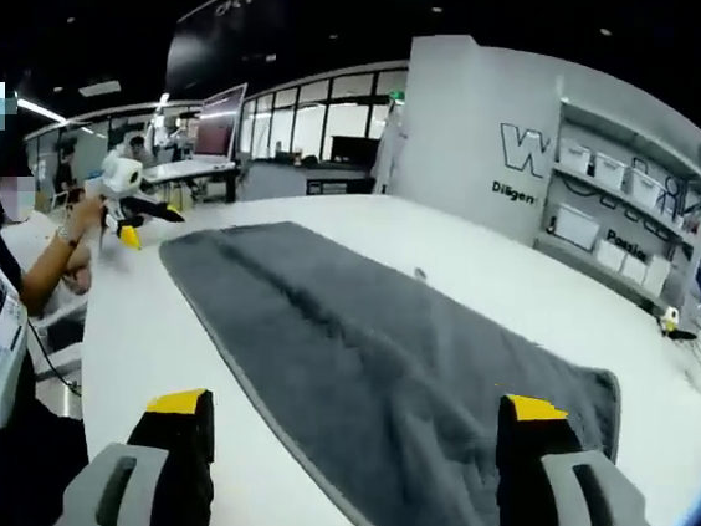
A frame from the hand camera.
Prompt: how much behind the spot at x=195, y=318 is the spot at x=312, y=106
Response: ~4.156 m.

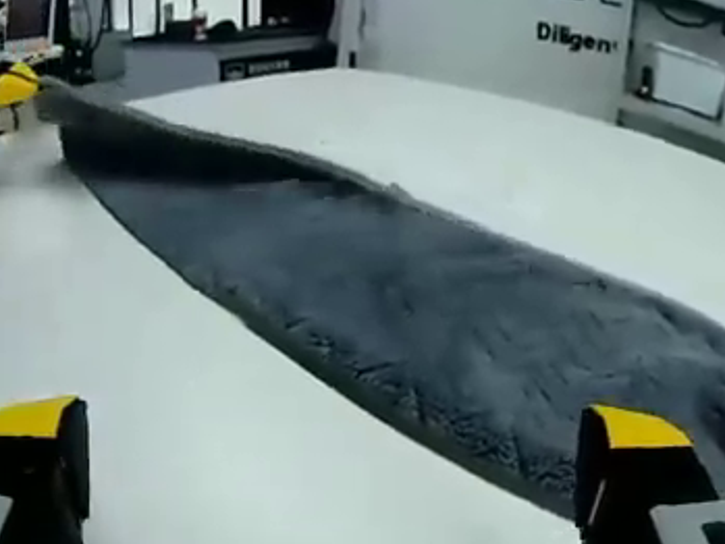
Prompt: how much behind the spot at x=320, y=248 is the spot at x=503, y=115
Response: ~0.448 m.

